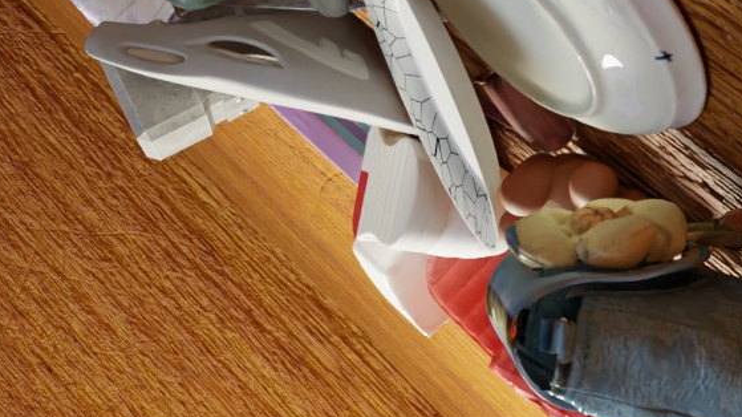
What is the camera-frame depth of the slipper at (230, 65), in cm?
82.8
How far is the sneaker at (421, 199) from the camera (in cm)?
89.2
